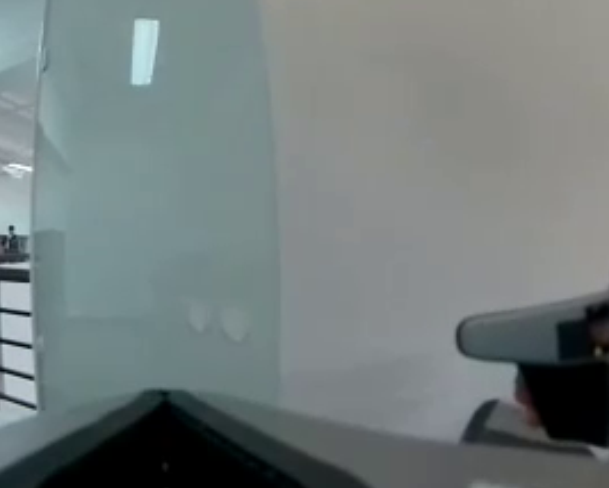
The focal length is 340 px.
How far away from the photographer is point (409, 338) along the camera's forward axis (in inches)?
12.46

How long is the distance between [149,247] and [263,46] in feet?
1.027

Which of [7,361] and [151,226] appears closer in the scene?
[151,226]

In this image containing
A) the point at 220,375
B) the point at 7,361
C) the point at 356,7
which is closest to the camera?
the point at 356,7

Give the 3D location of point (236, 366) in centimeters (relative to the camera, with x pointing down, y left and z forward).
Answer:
(13.7, 6.9, 37.5)

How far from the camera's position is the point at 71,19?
64.2 cm

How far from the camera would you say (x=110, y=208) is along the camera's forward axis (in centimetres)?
52.7

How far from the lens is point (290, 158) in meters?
0.347

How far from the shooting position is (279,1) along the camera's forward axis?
1.130 feet

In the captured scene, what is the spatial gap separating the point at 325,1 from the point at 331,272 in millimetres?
275

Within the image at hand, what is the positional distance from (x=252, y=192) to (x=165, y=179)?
15.6 centimetres

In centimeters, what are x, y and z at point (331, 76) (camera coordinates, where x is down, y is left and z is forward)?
(-16.1, -3.5, 33.2)

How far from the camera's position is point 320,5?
1.089ft

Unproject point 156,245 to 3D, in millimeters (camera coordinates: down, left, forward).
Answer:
(3, 204, 454)

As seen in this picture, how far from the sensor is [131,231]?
1.612 feet

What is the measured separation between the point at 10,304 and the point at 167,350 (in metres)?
1.566

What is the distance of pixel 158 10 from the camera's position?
0.437m

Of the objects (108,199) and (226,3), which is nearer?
(226,3)

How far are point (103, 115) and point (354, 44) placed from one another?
18.80 inches

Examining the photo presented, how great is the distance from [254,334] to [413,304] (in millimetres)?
157

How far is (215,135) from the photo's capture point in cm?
38.4

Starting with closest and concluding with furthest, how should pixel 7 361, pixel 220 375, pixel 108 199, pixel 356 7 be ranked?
pixel 356 7 → pixel 220 375 → pixel 108 199 → pixel 7 361

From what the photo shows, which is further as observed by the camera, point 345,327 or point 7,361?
point 7,361
